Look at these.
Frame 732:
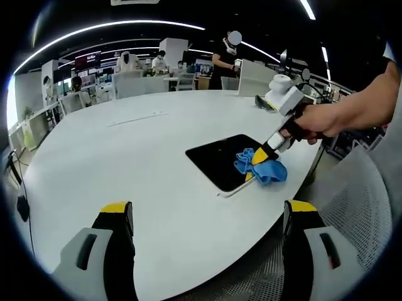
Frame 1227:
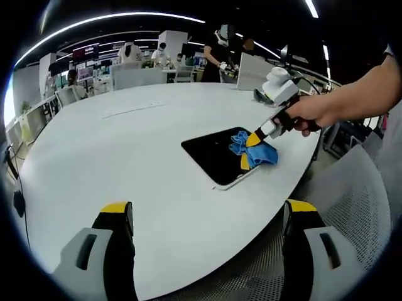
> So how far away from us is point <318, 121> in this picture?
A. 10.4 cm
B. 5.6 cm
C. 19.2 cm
C
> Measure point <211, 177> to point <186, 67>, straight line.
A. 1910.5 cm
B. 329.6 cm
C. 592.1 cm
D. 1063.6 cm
B
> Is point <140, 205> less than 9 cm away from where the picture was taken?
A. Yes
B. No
B
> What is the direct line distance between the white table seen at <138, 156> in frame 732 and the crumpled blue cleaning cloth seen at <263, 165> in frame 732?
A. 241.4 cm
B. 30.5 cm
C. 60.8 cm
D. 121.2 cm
B
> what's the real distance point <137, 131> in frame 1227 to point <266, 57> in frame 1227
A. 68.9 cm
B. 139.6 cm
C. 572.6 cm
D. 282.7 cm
C
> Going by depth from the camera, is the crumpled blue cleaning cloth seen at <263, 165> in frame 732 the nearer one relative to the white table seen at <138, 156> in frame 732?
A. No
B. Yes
B
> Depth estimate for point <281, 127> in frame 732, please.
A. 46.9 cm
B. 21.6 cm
B
